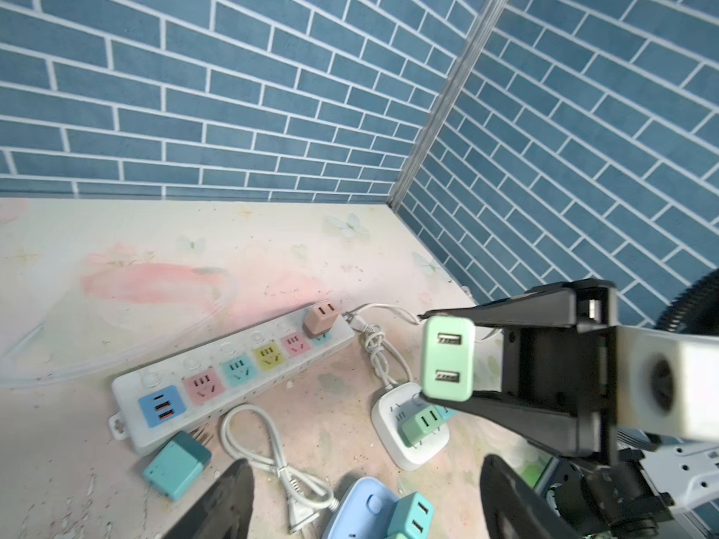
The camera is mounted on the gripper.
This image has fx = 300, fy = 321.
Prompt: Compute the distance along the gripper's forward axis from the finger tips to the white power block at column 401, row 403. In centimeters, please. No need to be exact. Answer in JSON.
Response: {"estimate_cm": 26}

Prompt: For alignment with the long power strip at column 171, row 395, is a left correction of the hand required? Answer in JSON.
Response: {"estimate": true}

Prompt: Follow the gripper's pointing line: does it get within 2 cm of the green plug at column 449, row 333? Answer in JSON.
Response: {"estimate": false}

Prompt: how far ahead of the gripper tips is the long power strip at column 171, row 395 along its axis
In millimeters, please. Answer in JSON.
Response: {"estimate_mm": 178}

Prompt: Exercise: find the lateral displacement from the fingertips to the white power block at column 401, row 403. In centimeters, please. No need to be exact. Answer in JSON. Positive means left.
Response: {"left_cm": -5}

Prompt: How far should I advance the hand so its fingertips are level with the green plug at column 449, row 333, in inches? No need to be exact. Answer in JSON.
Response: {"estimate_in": 3}

